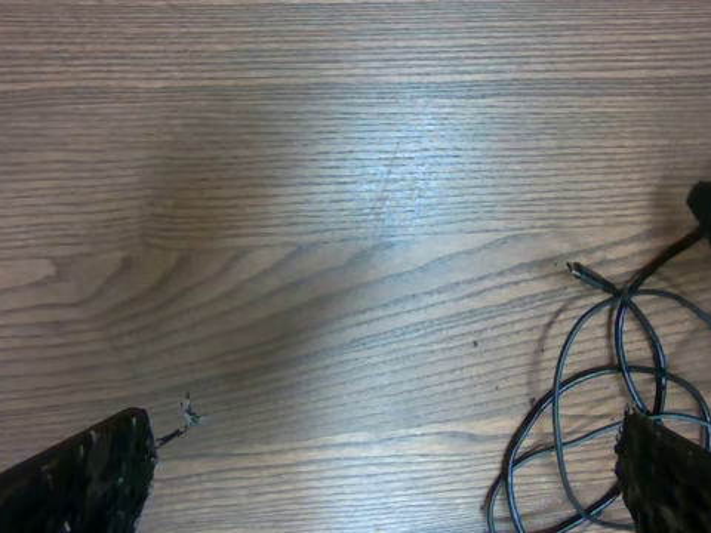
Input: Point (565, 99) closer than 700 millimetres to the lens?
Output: Yes.
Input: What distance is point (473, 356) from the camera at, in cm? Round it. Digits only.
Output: 30
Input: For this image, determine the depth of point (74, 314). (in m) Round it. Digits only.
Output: 0.28
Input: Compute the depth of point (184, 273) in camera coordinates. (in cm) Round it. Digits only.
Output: 28
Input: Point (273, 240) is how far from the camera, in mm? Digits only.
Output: 281
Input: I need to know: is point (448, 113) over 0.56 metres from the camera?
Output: No.
